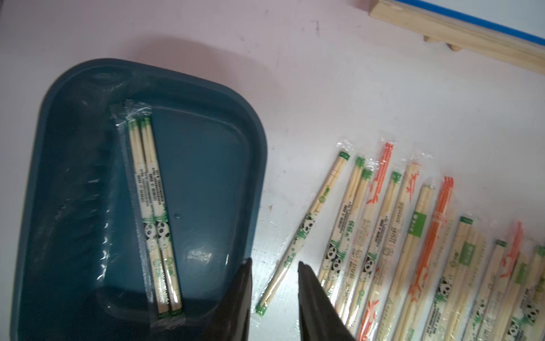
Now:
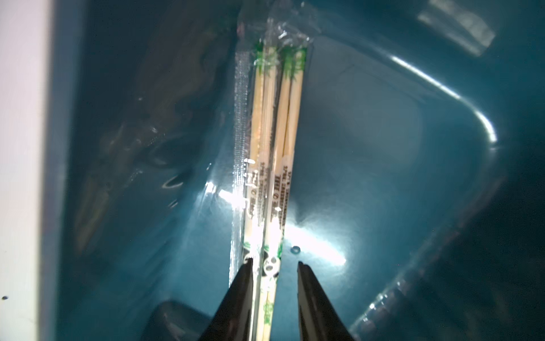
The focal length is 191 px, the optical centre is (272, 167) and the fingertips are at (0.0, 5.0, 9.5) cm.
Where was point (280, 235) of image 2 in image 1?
[162, 207]
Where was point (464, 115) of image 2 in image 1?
[226, 127]
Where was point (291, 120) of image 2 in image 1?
[150, 144]
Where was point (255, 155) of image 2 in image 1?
[136, 167]
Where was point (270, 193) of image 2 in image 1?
[149, 184]
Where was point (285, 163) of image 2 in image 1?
[153, 166]
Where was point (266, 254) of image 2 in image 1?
[157, 222]
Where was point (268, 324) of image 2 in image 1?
[173, 275]
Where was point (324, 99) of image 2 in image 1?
[164, 132]
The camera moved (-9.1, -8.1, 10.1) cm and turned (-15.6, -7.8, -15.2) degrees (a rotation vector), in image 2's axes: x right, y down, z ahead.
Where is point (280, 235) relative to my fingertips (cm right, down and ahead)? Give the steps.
In image 1: (162, 207)
Lens distortion: small
Without the rotation = (162, 207) rotated by (15.6, 7.8, 15.2) degrees = (195, 129)
Parallax in y = 129 - 235 = -106 px
Pixels from centre = 129 - 167 = -38 px
Depth = (focal length * move down - pixels from centre * move ahead) / parallax = (191 * (-8.1) - (-38) * 10.1) / (-106) = (-1547.1 - (-383.8)) / (-106) = -1163.3 / (-106) = 11.0 cm
Right of the camera ~ 0.4 cm
Down from the camera ~ 3.6 cm
From the fingertips = (right, down, depth) - fingertips = (0.4, 3.6, 11.0) - (0.0, 5.0, 9.5) = (0.4, -1.4, 1.5) cm
Is that point where the fingertips would close? no
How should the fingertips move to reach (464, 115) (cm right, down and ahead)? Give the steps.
In image 1: (226, 127)
Lens distortion: small
Without the rotation = (226, 127) rotated by (15.6, 7.8, 15.2) degrees = (270, 61)
Parallax in x = 270 - 464 = -194 px
Pixels from centre = 270 - 272 = -2 px
Depth = (focal length * move right - pixels from centre * move ahead) / parallax = (191 * (-9.1) - (-2) * 10.1) / (-194) = (-1738.1 - (-20.2)) / (-194) = -1717.9 / (-194) = 8.9 cm
Right of the camera = (x - centre x) * depth / focal length = (464 - 272) * 8.9 / 191 = 8.9 cm
Down from the camera = (y - centre y) * depth / focal length = (115 - 167) * 8.9 / 191 = -2.4 cm
From the fingertips = (right, down, depth) - fingertips = (8.9, -2.4, 8.9) - (0.0, 5.0, 9.5) = (8.9, -7.4, -0.6) cm
Is that point where the fingertips would close? no
